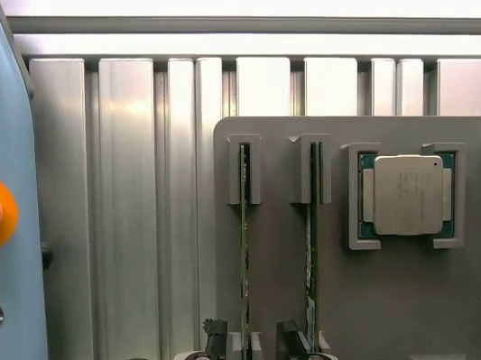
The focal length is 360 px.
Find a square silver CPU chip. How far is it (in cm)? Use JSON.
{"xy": [407, 180], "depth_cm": 19.0}
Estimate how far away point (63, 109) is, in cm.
20.5
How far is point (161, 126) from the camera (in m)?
0.212
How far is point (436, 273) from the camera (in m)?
0.208
